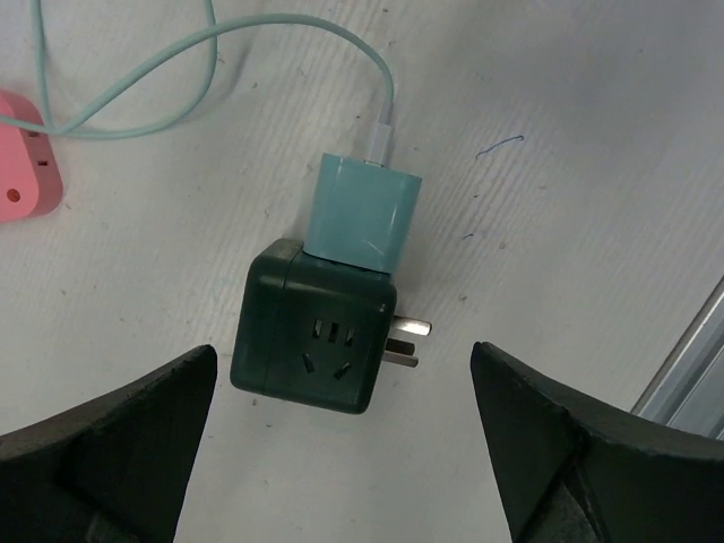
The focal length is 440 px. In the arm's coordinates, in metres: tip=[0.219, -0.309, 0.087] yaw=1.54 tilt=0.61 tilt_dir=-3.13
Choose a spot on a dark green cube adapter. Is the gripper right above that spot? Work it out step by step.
Dark green cube adapter: pixel (318, 319)
Where the gripper would land: (348, 328)
Offset right in the picture ≈ -0.011 m
Offset up in the picture ≈ 0.004 m
Picture right, in the arm's axes = (cos(yaw), sin(yaw)) = (cos(1.54), sin(1.54)) = (0.031, 1.000)
Picture up, in the arm's axes = (-sin(yaw), cos(yaw)) = (-1.000, 0.031)
Move = offset right × picture right + offset up × picture up = -0.011 × (0.031, 1.000) + 0.004 × (-1.000, 0.031) = (-0.004, -0.011) m
Target = tip + move = (0.219, -0.309) + (-0.004, -0.011) = (0.215, -0.320) m
Distance to move = √((-0.004)² + (-0.011)²) = 0.012 m
Lined up (within 0.02 m)? 0.012 < 0.02, so yes
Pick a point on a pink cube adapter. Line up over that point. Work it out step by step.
Pink cube adapter: pixel (31, 186)
Where the gripper would land: (348, 328)
Offset right in the picture ≈ -0.142 m
Offset up in the picture ≈ 0.052 m
Picture right, in the arm's axes = (cos(yaw), sin(yaw)) = (cos(1.54), sin(1.54)) = (0.031, 1.000)
Picture up, in the arm's axes = (-sin(yaw), cos(yaw)) = (-1.000, 0.031)
Move = offset right × picture right + offset up × picture up = -0.142 × (0.031, 1.000) + 0.052 × (-1.000, 0.031) = (-0.056, -0.140) m
Target = tip + move = (0.219, -0.309) + (-0.056, -0.140) = (0.163, -0.449) m
Distance to move = √((-0.056)² + (-0.140)²) = 0.151 m
Lined up already (within 0.02 m)? 0.151 ≥ 0.02, so no
